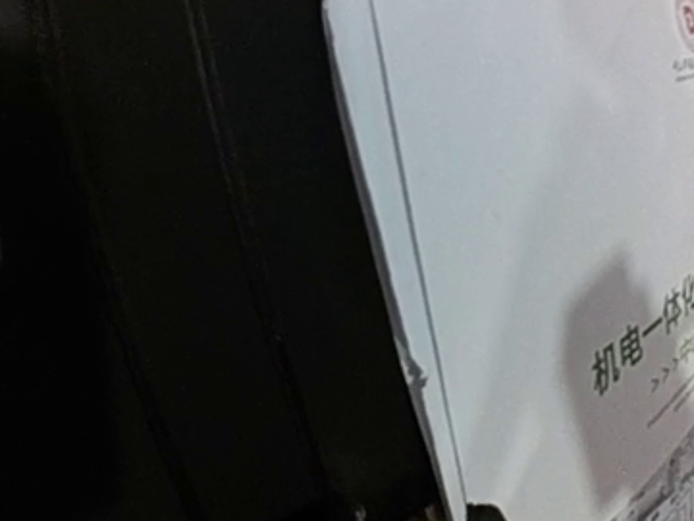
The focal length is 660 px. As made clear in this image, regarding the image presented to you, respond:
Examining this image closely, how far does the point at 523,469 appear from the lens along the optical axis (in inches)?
4.85

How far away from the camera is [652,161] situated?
0.473ft

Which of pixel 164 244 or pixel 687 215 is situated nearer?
pixel 164 244

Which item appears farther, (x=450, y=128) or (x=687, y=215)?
(x=687, y=215)

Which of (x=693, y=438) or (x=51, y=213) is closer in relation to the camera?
(x=51, y=213)

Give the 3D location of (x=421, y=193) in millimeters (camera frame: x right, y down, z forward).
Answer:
(12, -10, 102)

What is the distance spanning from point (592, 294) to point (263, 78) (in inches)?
3.35

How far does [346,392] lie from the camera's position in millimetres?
97

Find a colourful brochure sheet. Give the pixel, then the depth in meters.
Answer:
[615, 224], 0.136 meters

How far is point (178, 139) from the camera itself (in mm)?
79

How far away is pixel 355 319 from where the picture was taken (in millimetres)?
98

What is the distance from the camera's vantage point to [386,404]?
0.335 feet

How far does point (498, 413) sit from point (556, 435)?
0.021m

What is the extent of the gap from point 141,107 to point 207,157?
0.011 metres

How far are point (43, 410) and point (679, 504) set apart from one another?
0.582 ft

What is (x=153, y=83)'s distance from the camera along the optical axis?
0.076 meters

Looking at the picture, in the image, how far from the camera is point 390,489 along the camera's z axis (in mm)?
104

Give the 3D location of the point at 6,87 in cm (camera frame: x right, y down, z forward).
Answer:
(-3.9, -1.8, 6.6)
